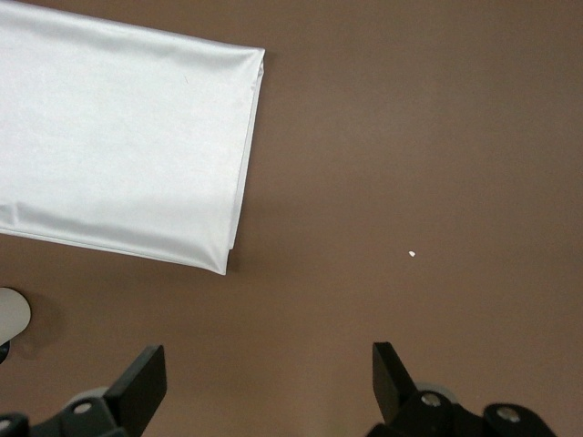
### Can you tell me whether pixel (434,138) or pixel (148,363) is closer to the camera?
pixel (148,363)

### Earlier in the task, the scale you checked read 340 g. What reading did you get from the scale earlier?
The scale read 340 g.

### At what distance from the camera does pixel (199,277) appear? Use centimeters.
58.3

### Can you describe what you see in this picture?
A folded white cloth lies on a plain brown surface, with a tiny white speck to its right, part of a rounded off-white object at the left edge, and my two black gripper fingers at the bottom.

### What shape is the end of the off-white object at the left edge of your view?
Rounded

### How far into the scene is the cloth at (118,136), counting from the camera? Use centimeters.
54.3

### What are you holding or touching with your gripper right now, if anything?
Nothing

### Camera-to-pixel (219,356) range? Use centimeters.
60.4

